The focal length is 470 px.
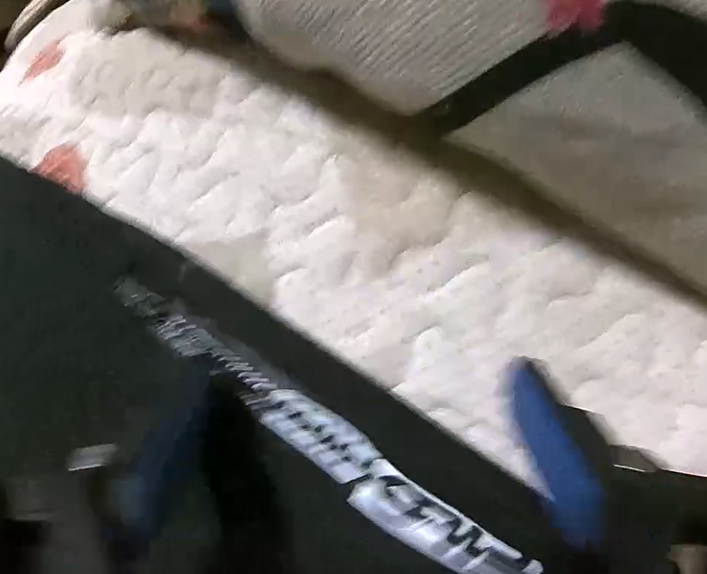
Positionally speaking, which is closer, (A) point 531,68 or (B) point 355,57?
(A) point 531,68

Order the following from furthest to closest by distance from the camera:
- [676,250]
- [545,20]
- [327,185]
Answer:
[327,185], [676,250], [545,20]

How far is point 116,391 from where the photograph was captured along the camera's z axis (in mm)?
133

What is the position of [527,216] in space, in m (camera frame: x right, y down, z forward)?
(0.052, -0.020, 0.131)

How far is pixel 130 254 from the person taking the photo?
0.521 ft

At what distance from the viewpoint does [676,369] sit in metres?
0.106

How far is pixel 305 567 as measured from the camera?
97 mm

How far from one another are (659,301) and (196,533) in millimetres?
139

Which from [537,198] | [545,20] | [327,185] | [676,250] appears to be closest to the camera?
[545,20]

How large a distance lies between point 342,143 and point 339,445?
9.8cm

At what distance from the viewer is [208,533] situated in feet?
0.331

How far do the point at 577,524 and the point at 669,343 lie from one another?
0.065 m

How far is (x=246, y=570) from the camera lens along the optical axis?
9.5 cm

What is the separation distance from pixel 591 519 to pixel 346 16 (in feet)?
0.406

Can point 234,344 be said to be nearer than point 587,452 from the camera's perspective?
No

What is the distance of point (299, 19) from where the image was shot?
113 mm

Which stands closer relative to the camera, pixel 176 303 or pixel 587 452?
pixel 587 452

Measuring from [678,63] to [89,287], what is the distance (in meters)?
0.190

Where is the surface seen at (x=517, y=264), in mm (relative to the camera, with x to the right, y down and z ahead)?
(47, -6, 128)

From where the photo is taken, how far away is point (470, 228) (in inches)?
5.33

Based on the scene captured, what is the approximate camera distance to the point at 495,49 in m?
0.086

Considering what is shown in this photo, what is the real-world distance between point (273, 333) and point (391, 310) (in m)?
0.036

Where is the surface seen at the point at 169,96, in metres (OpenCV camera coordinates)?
(-0.083, -0.083, 0.184)
